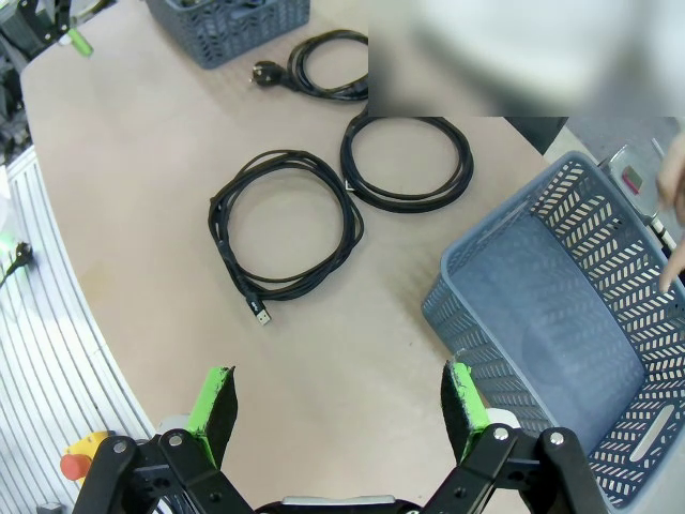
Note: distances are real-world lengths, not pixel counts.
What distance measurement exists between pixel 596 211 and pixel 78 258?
62.1 centimetres

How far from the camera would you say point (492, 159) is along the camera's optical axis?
477 millimetres

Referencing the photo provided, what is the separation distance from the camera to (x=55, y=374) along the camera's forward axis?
0.49 meters

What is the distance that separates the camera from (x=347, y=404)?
376 mm

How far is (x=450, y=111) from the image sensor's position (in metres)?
0.49

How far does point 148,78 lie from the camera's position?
511 millimetres

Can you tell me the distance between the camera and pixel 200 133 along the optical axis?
1.560 ft

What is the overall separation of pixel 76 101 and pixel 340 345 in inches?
23.05

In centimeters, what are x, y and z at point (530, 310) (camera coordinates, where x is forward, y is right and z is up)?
(40.9, 21.6, -5.1)

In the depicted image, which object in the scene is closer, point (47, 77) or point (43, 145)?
point (43, 145)

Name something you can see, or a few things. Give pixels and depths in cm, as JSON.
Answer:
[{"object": "round plug", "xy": [268, 74], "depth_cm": 47.5}]

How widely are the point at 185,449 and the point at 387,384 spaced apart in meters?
0.32

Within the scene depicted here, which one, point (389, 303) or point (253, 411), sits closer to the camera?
point (253, 411)

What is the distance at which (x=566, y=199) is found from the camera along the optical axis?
0.39 meters

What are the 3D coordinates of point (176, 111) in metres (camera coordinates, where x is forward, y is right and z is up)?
(0.488, -0.240, 0.221)

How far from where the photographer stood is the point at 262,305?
0.39 meters

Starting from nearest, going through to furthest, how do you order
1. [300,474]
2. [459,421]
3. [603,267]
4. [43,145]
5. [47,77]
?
[459,421] → [300,474] → [603,267] → [43,145] → [47,77]

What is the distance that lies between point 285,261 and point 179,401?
192 millimetres
